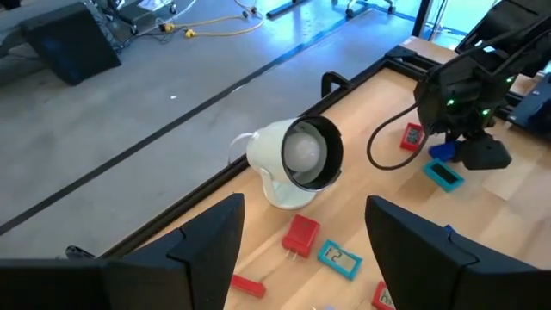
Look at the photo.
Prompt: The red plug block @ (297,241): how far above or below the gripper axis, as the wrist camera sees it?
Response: Viewed through the wrist-mounted camera, the red plug block @ (297,241) is displaced vertically from the gripper's boresight by 8.7 inches down.

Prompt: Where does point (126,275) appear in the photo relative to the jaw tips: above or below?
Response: In the photo, point (126,275) is below the jaw tips.

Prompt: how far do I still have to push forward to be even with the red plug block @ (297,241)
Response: The gripper's remaining advance to be level with the red plug block @ (297,241) is 10.8 inches.

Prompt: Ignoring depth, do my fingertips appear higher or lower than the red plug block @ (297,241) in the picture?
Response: The fingertips are higher in the picture.

